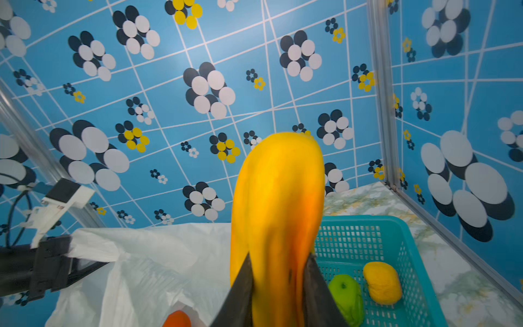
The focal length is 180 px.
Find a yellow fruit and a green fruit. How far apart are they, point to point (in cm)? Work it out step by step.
Yellow fruit: pixel (380, 275), depth ≈ 33.4 cm
Green fruit: pixel (344, 287), depth ≈ 33.1 cm
Gap across the image ≈ 7.0 cm
Depth gap = 33.4 - 33.1 = 0.3 cm
Straight-line distance = √(gap across the image² + depth gap²) = √(7.0² + 0.3²) = 7.0 cm
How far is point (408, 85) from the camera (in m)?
0.50
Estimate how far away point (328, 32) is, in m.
0.54
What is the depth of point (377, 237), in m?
0.40
